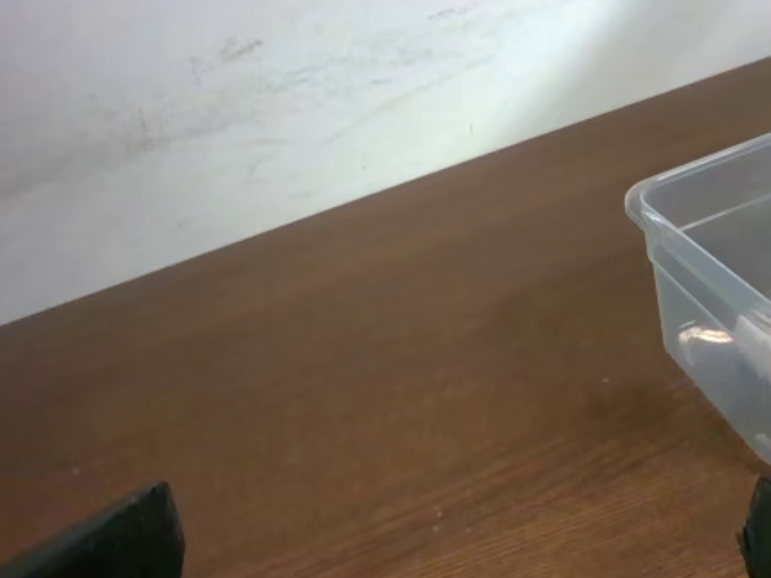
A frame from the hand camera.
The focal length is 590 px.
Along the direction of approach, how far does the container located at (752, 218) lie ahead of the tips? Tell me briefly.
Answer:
Approximately 23.2 centimeters.
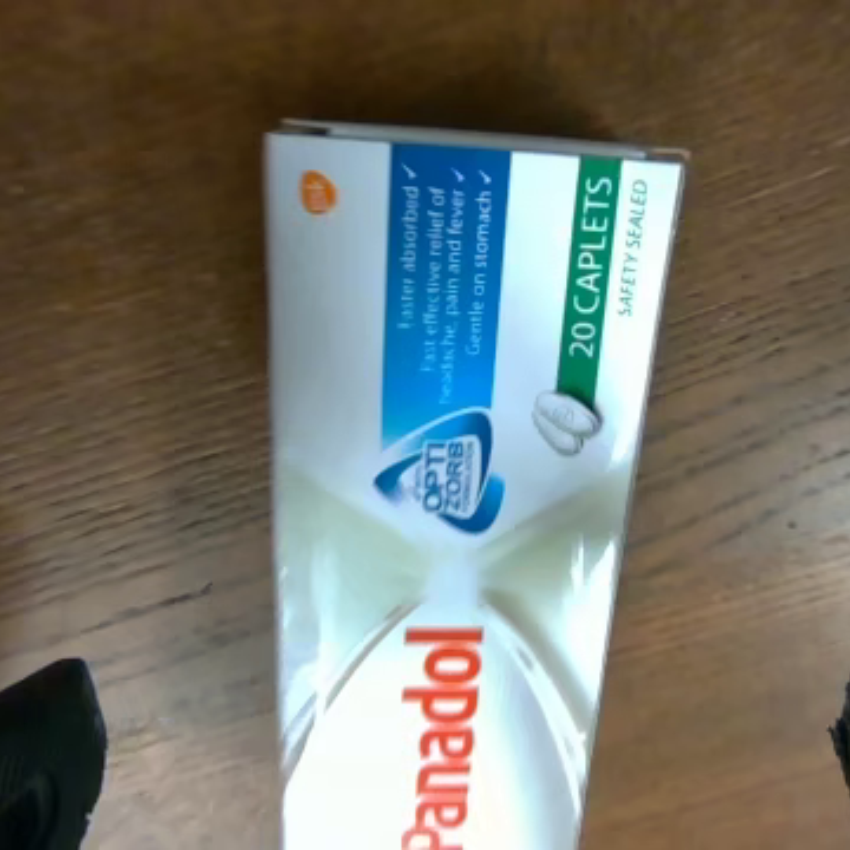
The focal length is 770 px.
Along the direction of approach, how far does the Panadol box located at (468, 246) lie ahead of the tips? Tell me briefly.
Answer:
Approximately 2.5 centimeters.
